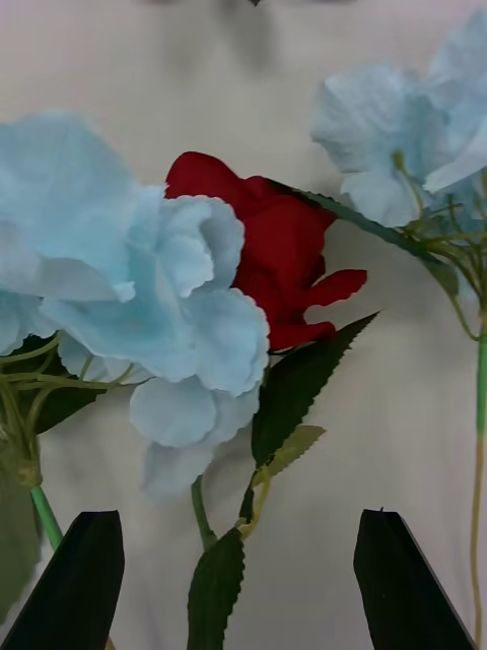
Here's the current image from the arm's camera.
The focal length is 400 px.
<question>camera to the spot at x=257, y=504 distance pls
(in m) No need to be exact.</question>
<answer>roughly 0.18 meters</answer>
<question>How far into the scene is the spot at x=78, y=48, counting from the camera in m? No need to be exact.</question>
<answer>roughly 0.18 meters</answer>
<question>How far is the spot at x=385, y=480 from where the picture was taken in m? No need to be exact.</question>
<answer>roughly 0.20 meters</answer>
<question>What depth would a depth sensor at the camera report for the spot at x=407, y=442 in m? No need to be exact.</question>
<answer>roughly 0.21 meters</answer>
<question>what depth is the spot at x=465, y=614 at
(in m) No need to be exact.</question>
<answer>roughly 0.21 meters</answer>
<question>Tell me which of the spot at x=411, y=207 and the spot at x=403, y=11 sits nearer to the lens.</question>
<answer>the spot at x=411, y=207</answer>
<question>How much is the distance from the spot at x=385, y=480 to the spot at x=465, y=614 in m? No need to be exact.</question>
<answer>roughly 0.09 meters</answer>
